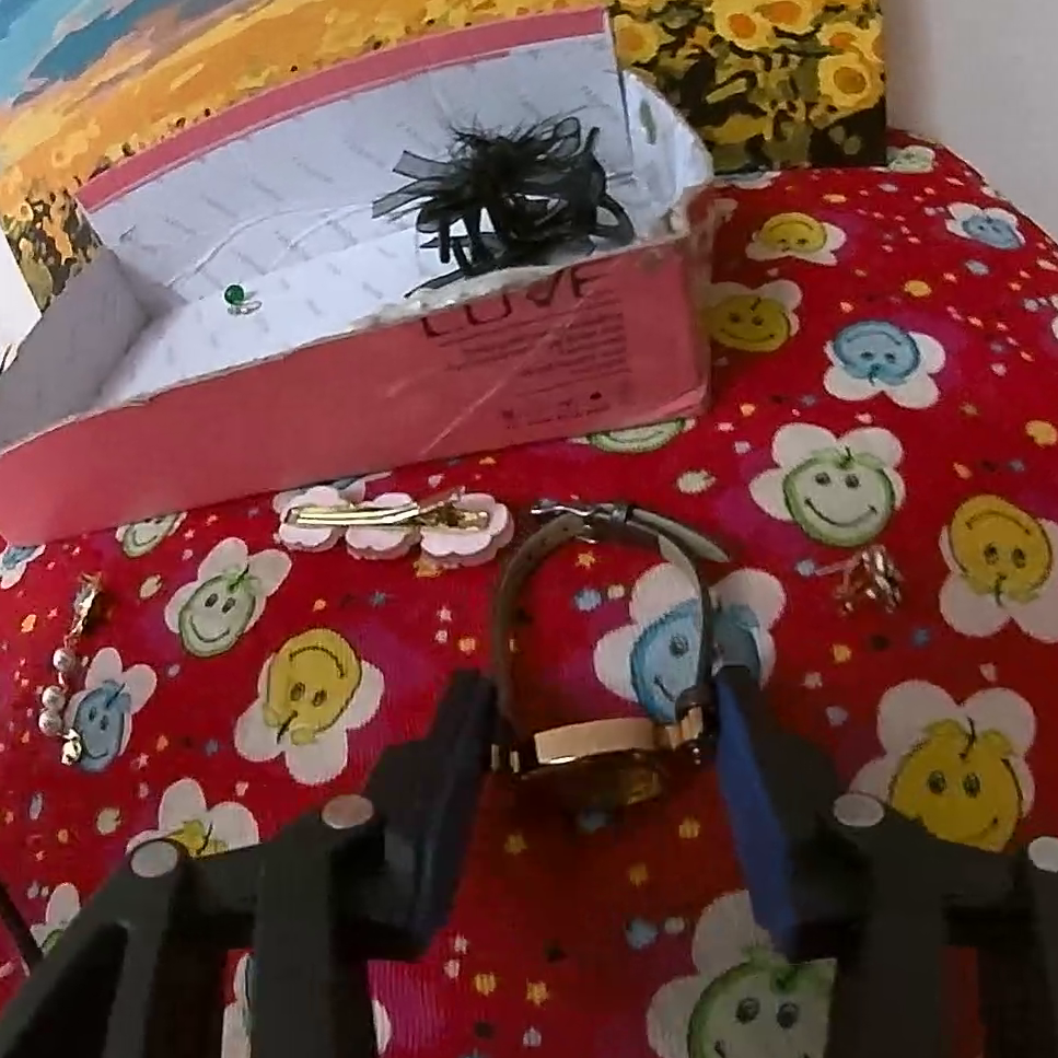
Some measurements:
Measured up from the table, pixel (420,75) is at seven centimetres.
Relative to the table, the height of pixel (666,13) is eight centimetres.
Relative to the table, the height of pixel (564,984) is zero centimetres.
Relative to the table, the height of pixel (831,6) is eight centimetres.
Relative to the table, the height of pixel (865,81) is four centimetres.
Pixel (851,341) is zero centimetres above the table.
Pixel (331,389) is three centimetres above the table.
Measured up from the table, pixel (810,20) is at seven centimetres.
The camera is twelve centimetres above the table.
